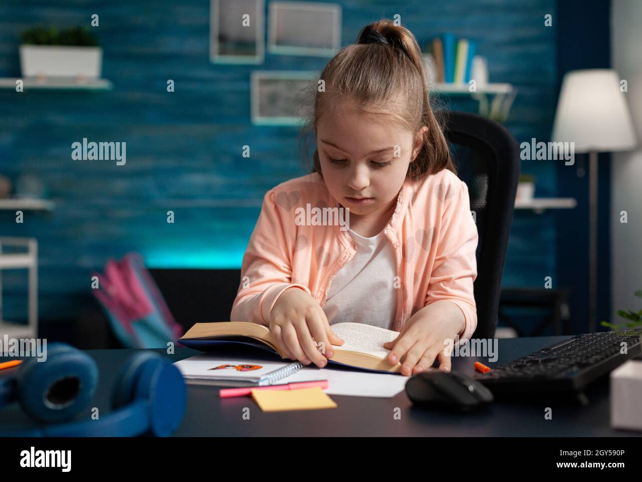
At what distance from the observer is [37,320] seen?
3.30 meters

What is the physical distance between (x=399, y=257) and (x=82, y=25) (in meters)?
2.77

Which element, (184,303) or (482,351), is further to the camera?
(184,303)

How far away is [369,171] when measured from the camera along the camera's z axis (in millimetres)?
1047

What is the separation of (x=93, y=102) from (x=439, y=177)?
258cm

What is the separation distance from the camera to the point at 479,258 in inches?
48.5

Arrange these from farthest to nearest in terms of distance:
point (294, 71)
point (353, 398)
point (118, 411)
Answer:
point (294, 71) > point (353, 398) > point (118, 411)

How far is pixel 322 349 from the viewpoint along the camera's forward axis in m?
0.81

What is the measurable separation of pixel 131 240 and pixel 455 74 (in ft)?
6.34

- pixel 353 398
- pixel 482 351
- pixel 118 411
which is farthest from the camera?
pixel 482 351

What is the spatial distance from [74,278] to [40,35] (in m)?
1.24

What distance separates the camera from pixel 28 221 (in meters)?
3.29

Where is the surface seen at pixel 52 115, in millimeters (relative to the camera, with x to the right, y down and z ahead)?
(-1406, -654, 3276)

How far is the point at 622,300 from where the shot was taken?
3.33 meters

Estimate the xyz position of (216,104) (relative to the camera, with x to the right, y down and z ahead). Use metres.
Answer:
(-0.56, -0.73, 3.37)

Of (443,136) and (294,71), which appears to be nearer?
(443,136)

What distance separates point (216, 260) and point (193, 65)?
1.05 m

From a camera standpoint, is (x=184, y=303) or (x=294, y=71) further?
(x=294, y=71)

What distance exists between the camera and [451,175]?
124cm

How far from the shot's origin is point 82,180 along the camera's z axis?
3299mm

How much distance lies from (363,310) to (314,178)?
0.28 metres

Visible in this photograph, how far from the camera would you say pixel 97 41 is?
129 inches

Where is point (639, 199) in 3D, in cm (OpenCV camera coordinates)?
(157, -20, 309)
